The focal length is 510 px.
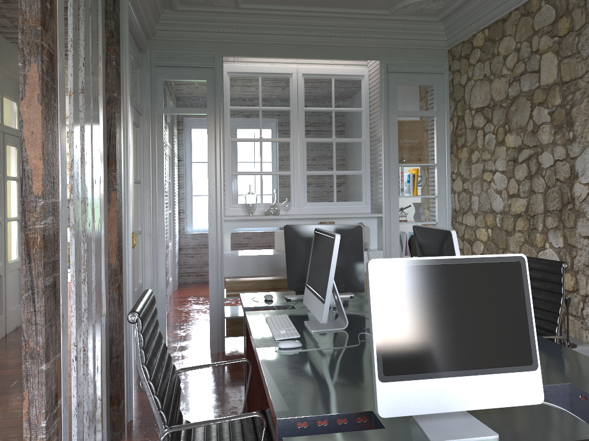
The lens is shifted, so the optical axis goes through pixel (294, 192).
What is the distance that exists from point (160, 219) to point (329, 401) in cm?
315

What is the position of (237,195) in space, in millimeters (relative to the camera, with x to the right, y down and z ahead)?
(-550, 34, 4946)

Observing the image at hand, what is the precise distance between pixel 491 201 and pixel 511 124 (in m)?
0.67

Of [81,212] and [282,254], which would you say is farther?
[282,254]

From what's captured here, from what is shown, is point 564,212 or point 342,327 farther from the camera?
point 564,212

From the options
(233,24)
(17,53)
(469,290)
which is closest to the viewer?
(469,290)

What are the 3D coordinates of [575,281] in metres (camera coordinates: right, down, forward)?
(1.79, 0.57, 3.25)

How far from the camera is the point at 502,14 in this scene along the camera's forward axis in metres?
4.00

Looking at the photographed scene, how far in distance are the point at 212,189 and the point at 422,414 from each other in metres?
3.42

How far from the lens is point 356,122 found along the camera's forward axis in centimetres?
514

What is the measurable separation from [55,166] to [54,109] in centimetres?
20

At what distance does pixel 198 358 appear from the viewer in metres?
4.38

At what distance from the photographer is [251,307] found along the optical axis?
3041 mm

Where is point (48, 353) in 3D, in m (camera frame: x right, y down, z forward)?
(-0.79, 0.52, 1.64)

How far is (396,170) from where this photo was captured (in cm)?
483

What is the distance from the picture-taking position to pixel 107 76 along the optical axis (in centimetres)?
288

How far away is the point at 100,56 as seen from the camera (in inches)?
108

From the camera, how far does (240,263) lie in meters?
4.59

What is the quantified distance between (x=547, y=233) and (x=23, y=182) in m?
3.23

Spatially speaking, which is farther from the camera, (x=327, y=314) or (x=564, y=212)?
(x=564, y=212)

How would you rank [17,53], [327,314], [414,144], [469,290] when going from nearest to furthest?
[469,290] → [327,314] → [414,144] → [17,53]

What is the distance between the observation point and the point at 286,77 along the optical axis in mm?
5029

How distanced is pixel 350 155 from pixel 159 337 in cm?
343
